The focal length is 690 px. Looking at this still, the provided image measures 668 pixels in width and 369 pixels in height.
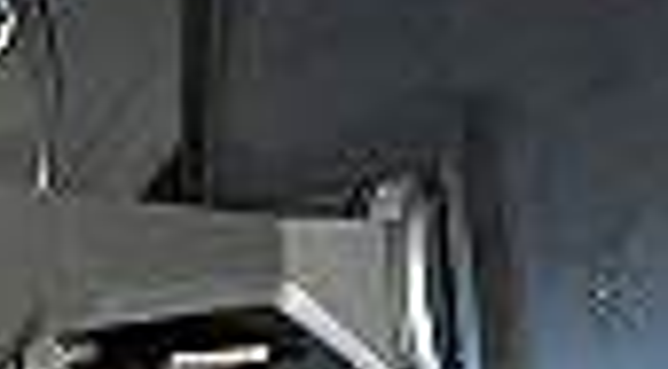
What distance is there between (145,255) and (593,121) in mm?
289

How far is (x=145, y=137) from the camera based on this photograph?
0.500 m

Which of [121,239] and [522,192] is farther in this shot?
[522,192]

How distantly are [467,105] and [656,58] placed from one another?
10.5 centimetres

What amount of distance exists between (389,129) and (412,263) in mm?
154

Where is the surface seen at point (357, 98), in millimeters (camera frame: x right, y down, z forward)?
(16, -57, 473)

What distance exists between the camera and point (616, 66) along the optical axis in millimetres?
387

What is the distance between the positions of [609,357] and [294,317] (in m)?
0.193

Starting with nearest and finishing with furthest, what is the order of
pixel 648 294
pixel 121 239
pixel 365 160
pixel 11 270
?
1. pixel 11 270
2. pixel 121 239
3. pixel 648 294
4. pixel 365 160

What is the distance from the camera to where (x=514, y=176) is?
15.54 inches

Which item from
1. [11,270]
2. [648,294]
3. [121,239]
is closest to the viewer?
[11,270]

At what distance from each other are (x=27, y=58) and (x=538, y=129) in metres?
0.396

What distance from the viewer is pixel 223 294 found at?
0.705ft

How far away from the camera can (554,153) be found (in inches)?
15.34

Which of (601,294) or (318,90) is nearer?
(601,294)

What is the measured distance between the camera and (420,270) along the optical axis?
0.322m

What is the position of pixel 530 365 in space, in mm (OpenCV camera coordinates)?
(109, 100, 369)

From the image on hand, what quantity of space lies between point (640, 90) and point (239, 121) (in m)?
0.267

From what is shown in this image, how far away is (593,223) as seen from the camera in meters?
0.373

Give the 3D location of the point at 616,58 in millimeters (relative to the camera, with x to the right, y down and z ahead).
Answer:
(158, -69, 388)

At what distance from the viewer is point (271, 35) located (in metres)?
0.518

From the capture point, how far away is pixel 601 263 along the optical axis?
1.202 feet
